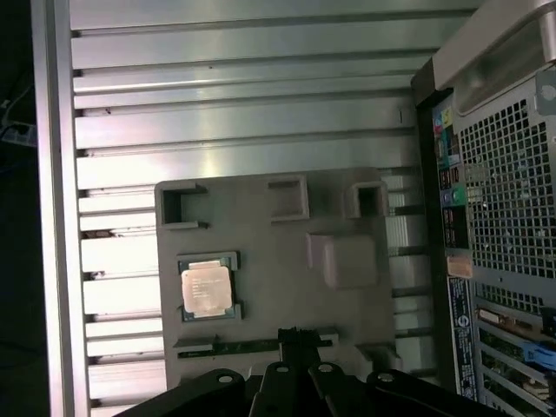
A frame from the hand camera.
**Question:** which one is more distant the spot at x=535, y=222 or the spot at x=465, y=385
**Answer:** spot at x=465, y=385

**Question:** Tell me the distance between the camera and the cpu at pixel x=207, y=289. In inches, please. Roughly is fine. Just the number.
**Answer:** 12

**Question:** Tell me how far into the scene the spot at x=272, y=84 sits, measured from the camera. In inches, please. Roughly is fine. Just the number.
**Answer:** 13

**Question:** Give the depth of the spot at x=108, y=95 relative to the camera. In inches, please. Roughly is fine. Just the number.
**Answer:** 13

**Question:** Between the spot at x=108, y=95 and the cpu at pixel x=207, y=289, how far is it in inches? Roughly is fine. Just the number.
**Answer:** 8

